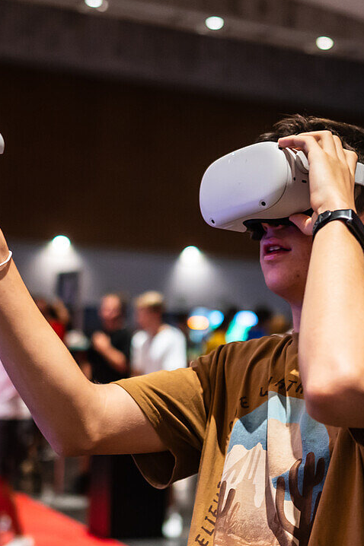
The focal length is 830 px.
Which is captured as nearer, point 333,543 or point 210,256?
point 333,543

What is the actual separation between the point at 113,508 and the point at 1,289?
447cm

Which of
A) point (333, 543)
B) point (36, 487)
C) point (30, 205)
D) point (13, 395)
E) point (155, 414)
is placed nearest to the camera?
point (333, 543)

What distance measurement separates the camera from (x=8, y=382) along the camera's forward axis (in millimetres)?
4828

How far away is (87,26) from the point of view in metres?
11.3

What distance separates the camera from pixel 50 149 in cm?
1154

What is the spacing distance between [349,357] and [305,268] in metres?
0.28

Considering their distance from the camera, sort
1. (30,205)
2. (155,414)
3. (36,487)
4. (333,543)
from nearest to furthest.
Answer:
(333,543) < (155,414) < (36,487) < (30,205)

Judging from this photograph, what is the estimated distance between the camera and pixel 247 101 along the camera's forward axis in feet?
42.2

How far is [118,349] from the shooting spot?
5.89m

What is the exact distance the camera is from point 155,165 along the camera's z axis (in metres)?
12.3

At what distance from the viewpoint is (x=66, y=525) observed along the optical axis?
567cm

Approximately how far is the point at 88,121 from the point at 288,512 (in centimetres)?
1112

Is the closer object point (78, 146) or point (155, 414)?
point (155, 414)

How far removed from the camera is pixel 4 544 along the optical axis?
5042 mm

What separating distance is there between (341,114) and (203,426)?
12.7 meters

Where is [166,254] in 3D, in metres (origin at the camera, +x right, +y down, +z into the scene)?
(-0.23, -0.27, 12.39)

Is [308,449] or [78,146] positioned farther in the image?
[78,146]

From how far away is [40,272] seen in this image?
457 inches

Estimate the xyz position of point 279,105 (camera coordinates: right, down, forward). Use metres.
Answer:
(1.51, -2.58, 13.08)

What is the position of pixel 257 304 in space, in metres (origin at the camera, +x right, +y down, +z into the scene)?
(1.15, 0.48, 12.78)

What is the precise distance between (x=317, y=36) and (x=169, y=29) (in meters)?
4.06

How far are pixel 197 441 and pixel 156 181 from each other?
11153 millimetres
